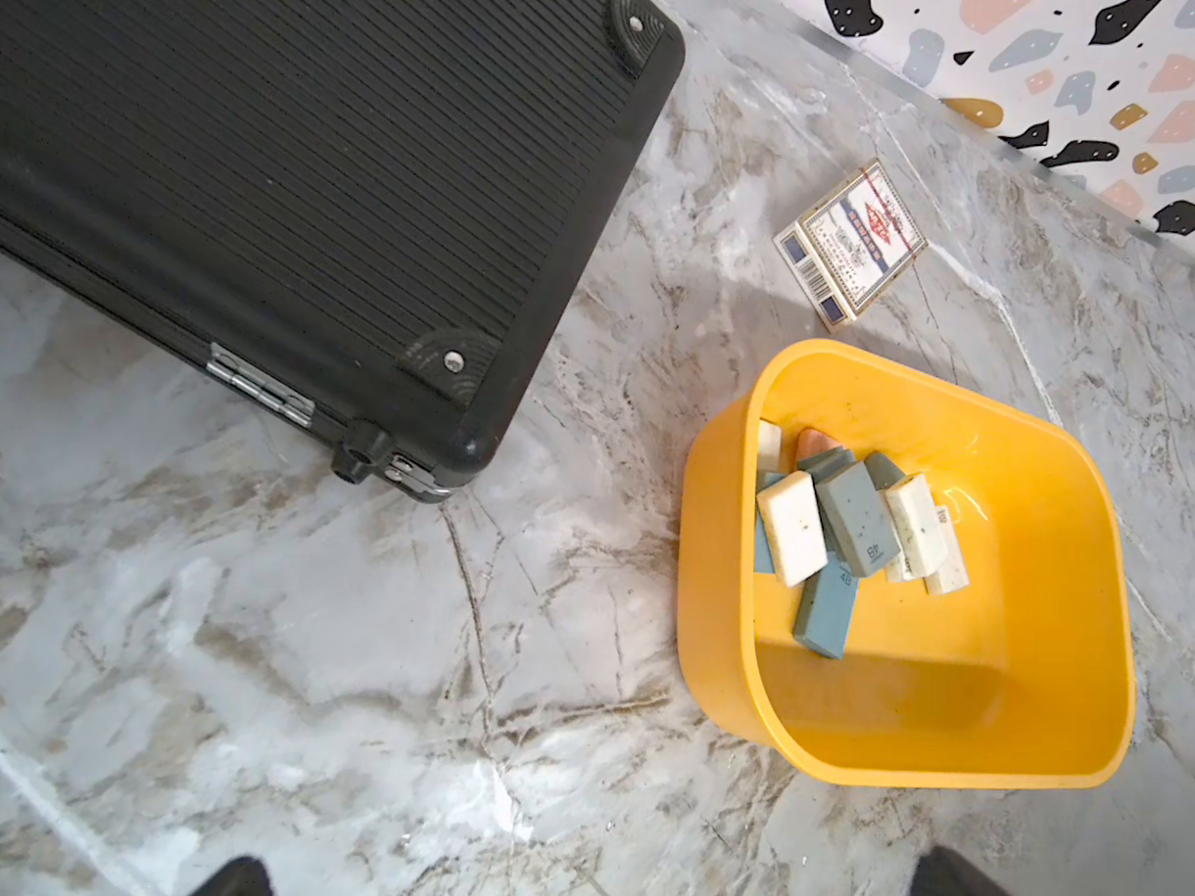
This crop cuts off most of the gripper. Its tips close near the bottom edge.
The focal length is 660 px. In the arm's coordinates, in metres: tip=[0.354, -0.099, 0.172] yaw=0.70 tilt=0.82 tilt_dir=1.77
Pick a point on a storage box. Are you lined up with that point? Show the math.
Storage box: pixel (886, 704)
Going straight down, the gripper lands at: (391, 762)
Error right in the image ≈ 0.242 m
Error up in the image ≈ 0.012 m
Image right, in the arm's axes = (cos(yaw), sin(yaw)) = (cos(0.70), sin(0.70)) = (0.765, 0.644)
Image up, in the arm's axes = (-sin(yaw), cos(yaw)) = (-0.644, 0.765)
Move = error right · image right + error up · image up = 0.242 · (0.765, 0.644) + 0.012 · (-0.644, 0.765) = (0.177, 0.165) m
Goal = tip + move = (0.354, -0.099) + (0.177, 0.165) = (0.531, 0.066) m
Length of the move = √(0.177² + 0.165²) = 0.242 m
Lined up (within 0.02 m)? 0.242 ≥ 0.02, so no
